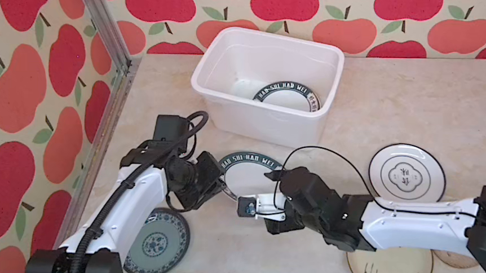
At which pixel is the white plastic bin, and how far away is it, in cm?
(231, 65), 108.7 cm
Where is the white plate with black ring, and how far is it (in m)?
(399, 172), 0.993 m
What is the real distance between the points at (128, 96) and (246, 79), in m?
0.335
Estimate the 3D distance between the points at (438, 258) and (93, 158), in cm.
87.6
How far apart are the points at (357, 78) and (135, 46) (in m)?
0.671
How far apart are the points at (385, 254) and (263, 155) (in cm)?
35.6
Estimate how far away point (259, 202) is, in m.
0.730
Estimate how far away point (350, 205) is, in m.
0.668
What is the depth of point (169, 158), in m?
0.633
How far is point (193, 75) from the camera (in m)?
0.961
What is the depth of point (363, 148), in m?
1.039
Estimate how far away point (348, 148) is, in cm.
104.5
